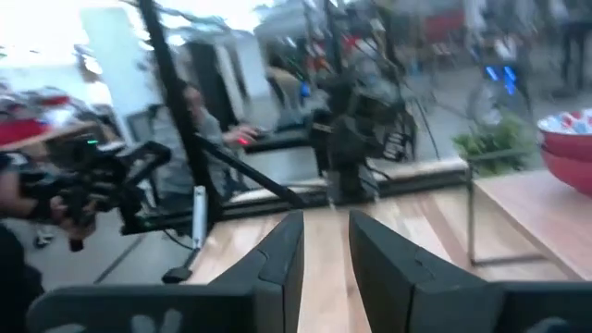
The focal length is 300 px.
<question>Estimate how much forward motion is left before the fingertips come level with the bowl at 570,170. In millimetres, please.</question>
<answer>200 millimetres</answer>
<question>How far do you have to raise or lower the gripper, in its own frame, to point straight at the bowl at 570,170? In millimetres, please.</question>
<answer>down: 58 millimetres</answer>
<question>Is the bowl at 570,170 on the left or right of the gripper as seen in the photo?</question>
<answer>right</answer>
